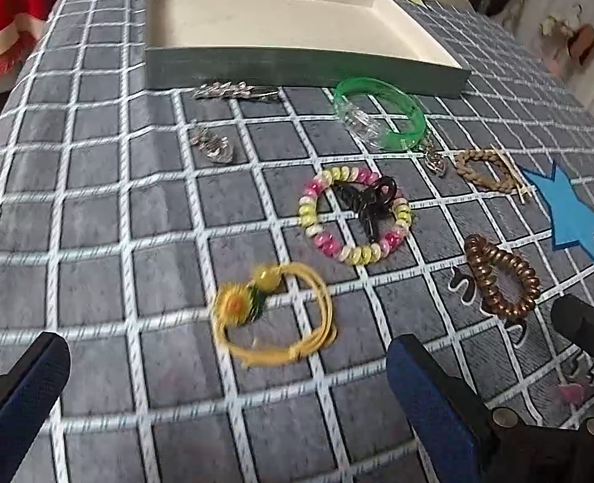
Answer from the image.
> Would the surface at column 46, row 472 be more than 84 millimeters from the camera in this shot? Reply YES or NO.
YES.
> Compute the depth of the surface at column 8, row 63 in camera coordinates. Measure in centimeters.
About 62.2 centimeters.
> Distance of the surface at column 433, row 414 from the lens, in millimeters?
About 83 millimeters.
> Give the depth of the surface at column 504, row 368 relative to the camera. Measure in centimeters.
About 18.3 centimeters.
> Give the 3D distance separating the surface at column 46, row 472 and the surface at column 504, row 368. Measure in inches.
About 9.1 inches.
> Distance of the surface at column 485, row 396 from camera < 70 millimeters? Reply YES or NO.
NO.
